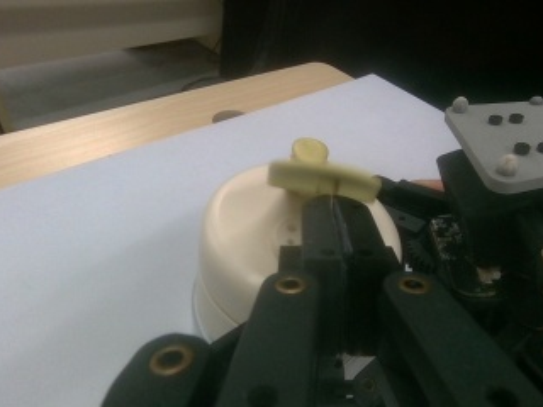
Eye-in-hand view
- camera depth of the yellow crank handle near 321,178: 9.8 cm
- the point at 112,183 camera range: 30.0 cm
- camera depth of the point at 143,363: 5.7 cm
